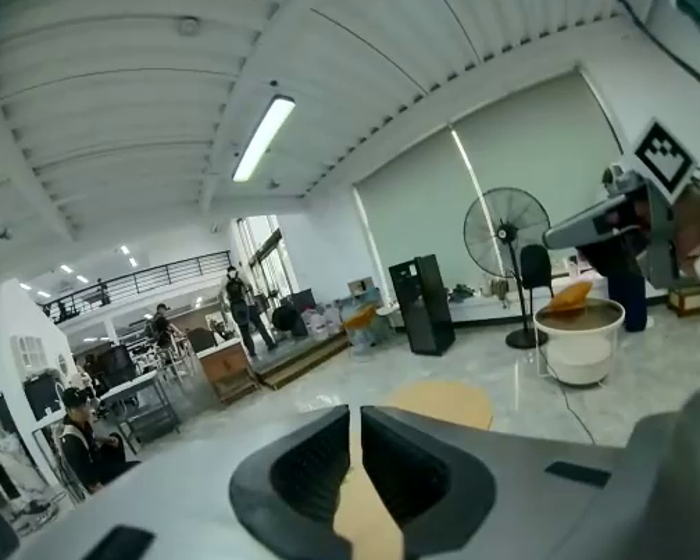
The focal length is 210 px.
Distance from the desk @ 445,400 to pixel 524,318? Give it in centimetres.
159
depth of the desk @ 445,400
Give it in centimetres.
75
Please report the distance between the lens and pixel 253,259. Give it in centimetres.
648
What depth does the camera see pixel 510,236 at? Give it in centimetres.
157
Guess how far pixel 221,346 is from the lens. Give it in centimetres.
250
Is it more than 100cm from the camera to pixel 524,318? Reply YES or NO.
YES
